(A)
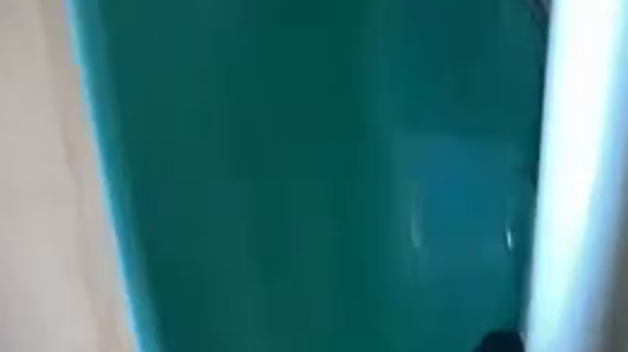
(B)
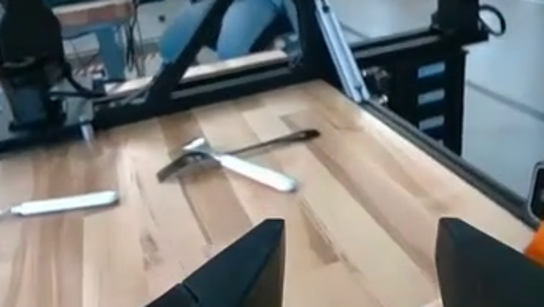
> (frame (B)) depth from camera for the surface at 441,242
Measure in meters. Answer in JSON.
{"value_m": 0.098}
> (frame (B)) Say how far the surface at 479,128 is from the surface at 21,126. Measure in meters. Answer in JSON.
{"value_m": 2.198}
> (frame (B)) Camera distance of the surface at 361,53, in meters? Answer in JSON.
{"value_m": 0.732}
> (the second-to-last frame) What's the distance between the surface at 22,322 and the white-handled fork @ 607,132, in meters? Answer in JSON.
{"value_m": 0.162}
